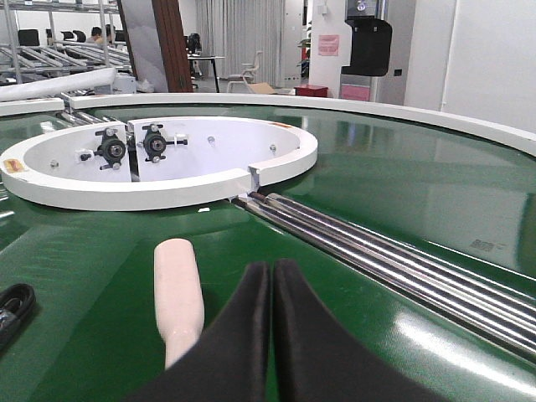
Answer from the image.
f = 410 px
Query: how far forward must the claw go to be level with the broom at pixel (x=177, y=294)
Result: approximately 0.178 m
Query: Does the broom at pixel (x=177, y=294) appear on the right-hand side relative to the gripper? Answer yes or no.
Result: no
